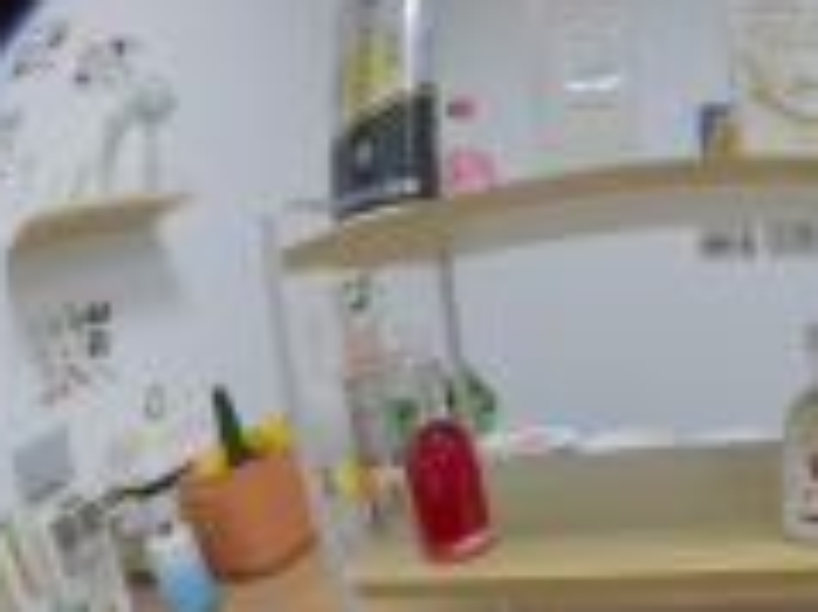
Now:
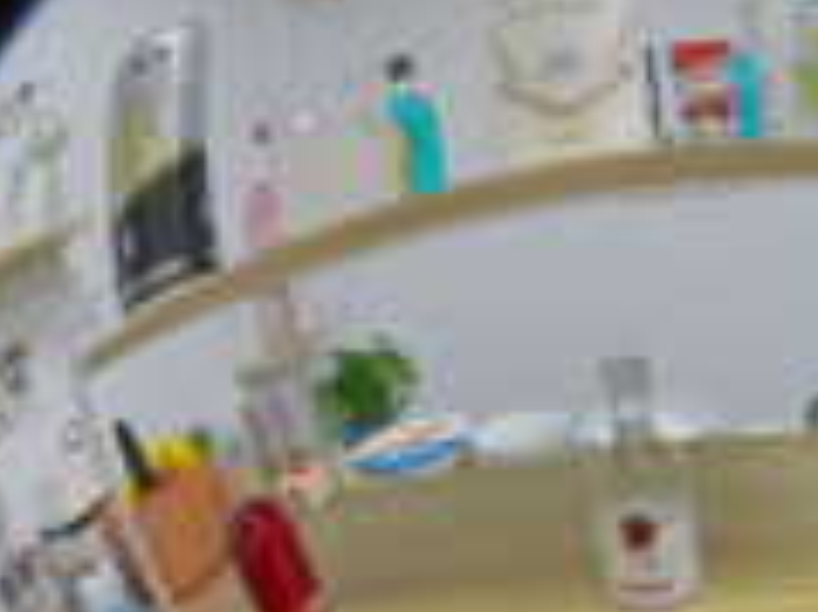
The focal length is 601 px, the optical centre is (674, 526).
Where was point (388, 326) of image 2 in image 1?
[464, 358]
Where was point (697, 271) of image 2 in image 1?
[770, 328]
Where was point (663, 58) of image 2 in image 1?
hidden
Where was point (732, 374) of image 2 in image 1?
hidden
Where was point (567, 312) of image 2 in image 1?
[641, 360]
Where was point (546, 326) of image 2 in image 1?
[620, 372]
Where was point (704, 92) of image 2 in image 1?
hidden
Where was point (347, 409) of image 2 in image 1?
hidden
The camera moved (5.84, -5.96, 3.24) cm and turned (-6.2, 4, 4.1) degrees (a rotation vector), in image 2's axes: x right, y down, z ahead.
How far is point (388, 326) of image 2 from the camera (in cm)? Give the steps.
Match in image 1: (464, 358)
Lens distortion: too large to triangulate
Depth by eye ≈ 189.8 cm
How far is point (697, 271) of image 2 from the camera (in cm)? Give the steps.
Match in image 1: (770, 328)
Lens distortion: too large to triangulate
Depth by eye ≈ 186.3 cm
